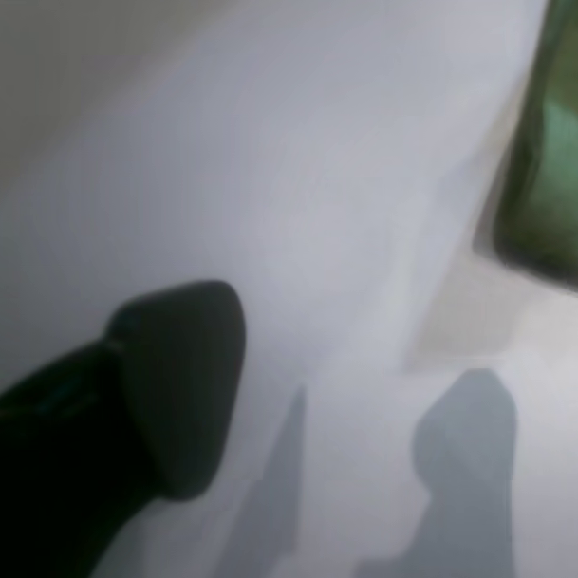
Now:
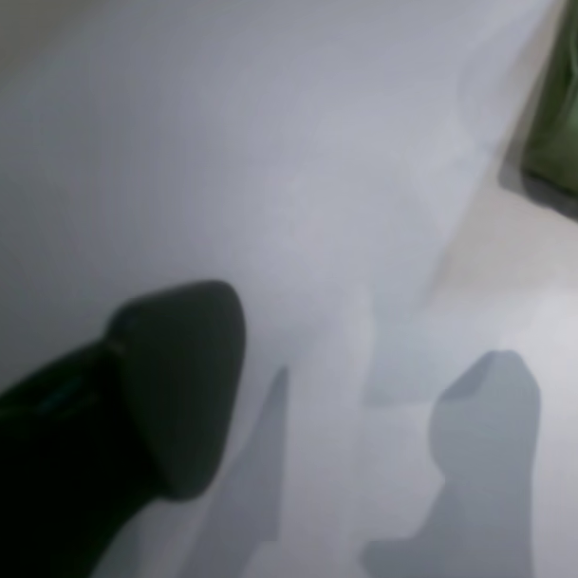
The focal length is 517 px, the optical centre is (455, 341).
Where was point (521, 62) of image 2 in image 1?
[495, 145]
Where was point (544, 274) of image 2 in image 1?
[517, 331]
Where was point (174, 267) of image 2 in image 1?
hidden
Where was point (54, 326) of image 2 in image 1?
hidden
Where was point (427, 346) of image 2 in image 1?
[415, 397]
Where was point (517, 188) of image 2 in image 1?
[493, 256]
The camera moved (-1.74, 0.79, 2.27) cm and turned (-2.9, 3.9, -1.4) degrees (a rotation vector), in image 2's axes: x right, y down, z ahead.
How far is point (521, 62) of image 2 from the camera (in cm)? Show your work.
Match in image 1: (495, 145)
Lens distortion: small
Corrected for the turn = (495, 145) rotated by (2.9, -3.9, 1.4) degrees = (465, 116)
Shift in x = 465 - 521 = -56 px
Pixels from centre = 465 - 455 = 10 px
Depth = (focal length × move right - pixels from centre × move ahead) / shift = (517 × (-1.74) - 10 × 2.27) / (-56) = (-899.58 - 22.7) / (-56) = -922.28 / (-56) = 16.5 cm
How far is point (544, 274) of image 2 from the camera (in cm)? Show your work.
Match in image 1: (517, 331)
Lens distortion: small
Corrected for the turn = (517, 331) rotated by (2.9, -3.9, 1.4) degrees = (482, 306)
Shift in x = 482 - 544 = -62 px
Pixels from centre = 482 - 455 = 27 px
Depth = (focal length × move right - pixels from centre × move ahead) / shift = (517 × (-1.74) - 27 × 2.27) / (-62) = (-899.58 - 61.29) / (-62) = -960.87 / (-62) = 15.5 cm
